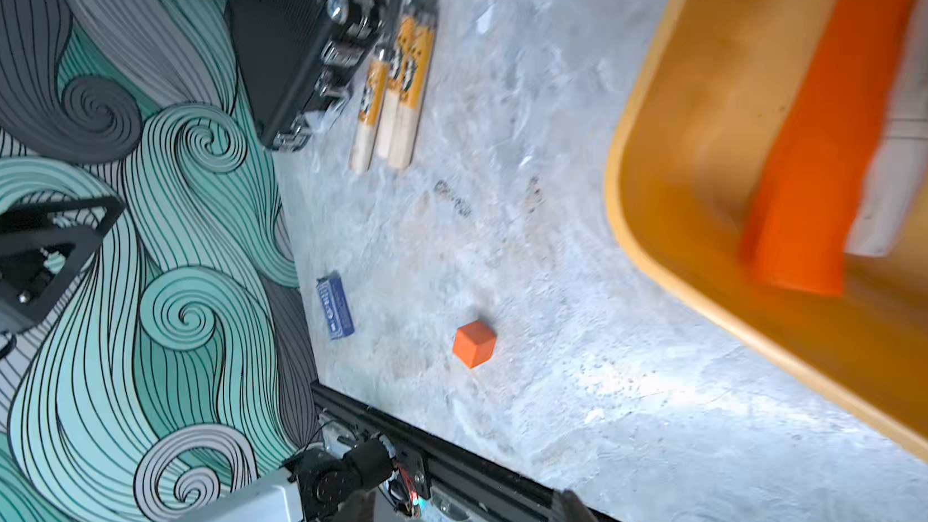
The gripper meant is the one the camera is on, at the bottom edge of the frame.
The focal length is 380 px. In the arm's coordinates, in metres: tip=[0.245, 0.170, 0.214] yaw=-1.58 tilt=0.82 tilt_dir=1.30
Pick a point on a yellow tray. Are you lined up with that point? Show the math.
Yellow tray: at (886, 346)
Going straight down, the gripper lands at: (704, 316)
Error right in the image ≈ 0.076 m
Error up in the image ≈ 0.009 m (measured parallel to the ground, though from here the point appears below the landing spot)
Image right, in the arm's axes = (cos(yaw), sin(yaw)) = (cos(-1.58), sin(-1.58)) = (-0.009, -1.000)
Image up, in the arm's axes = (-sin(yaw), cos(yaw)) = (1.000, -0.009)
Move = error right × image right + error up × image up = 0.076 × (-0.009, -1.000) + 0.009 × (1.000, -0.009) = (0.008, -0.076) m
Target = tip + move = (0.245, 0.170) + (0.008, -0.076) = (0.253, 0.094) m
Distance to move = √(0.008² + (-0.076)²) = 0.076 m
Lined up (within 0.02 m)? 0.076 ≥ 0.02, so no
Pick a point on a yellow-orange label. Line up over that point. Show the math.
Yellow-orange label: at (375, 74)
Going straight down, the gripper lands at: (704, 316)
Error right in the image ≈ -0.332 m
Error up in the image ≈ 0.183 m
Image right, in the arm's axes = (cos(yaw), sin(yaw)) = (cos(-1.58), sin(-1.58)) = (-0.009, -1.000)
Image up, in the arm's axes = (-sin(yaw), cos(yaw)) = (1.000, -0.009)
Move = error right × image right + error up × image up = -0.332 × (-0.009, -1.000) + 0.183 × (1.000, -0.009) = (0.186, 0.330) m
Target = tip + move = (0.245, 0.170) + (0.186, 0.330) = (0.431, 0.500) m
Distance to move = √(0.186² + 0.330²) = 0.379 m
Lined up already (within 0.02 m)? 0.379 ≥ 0.02, so no
